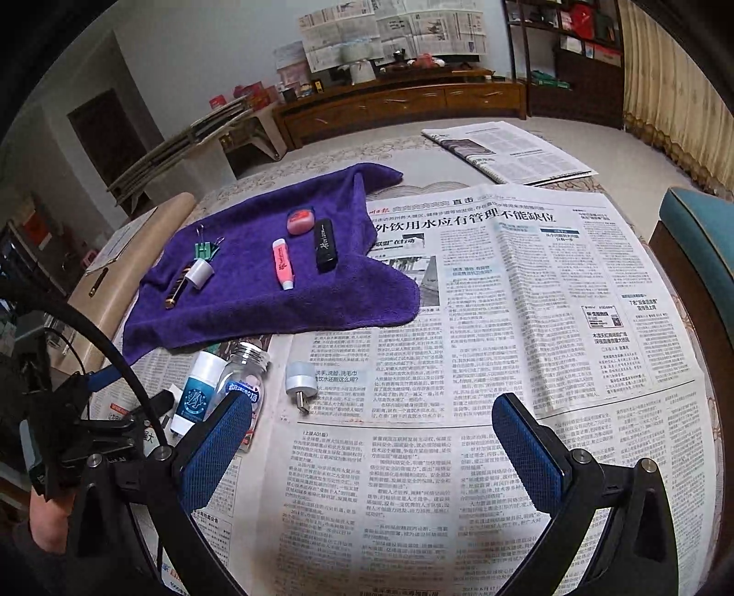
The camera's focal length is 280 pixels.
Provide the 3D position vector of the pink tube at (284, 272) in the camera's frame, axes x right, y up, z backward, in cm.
-8.8, 4.1, -27.3
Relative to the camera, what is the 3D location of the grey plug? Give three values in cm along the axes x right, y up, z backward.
-4.9, -5.0, -18.8
